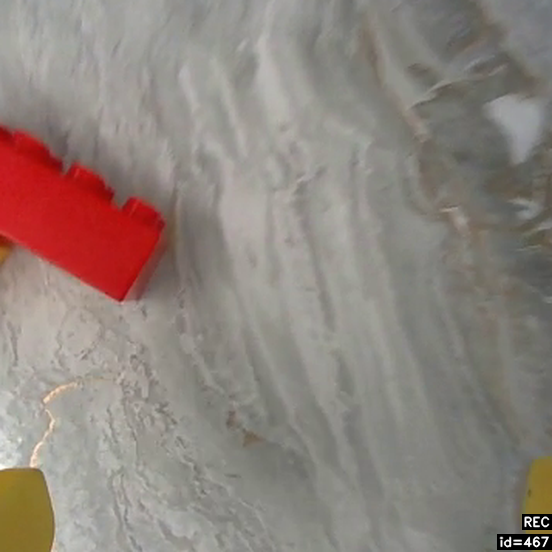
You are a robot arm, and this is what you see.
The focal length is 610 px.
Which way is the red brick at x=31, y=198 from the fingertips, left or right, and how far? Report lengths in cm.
Around 5.9 centimetres to the left.
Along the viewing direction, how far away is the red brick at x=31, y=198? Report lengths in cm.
Close to 14.0 centimetres.
